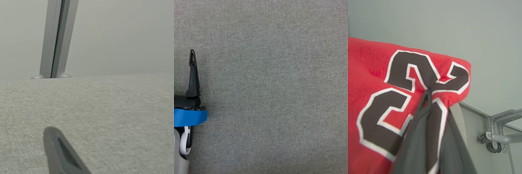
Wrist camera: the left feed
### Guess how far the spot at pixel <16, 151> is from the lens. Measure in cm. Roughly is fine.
15cm

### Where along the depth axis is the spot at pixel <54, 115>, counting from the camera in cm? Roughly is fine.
20cm

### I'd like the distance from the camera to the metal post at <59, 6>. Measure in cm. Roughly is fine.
56cm

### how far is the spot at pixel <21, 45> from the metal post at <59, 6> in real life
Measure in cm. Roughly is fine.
11cm

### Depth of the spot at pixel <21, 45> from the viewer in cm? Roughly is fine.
55cm

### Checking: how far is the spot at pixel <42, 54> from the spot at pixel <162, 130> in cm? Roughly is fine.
43cm

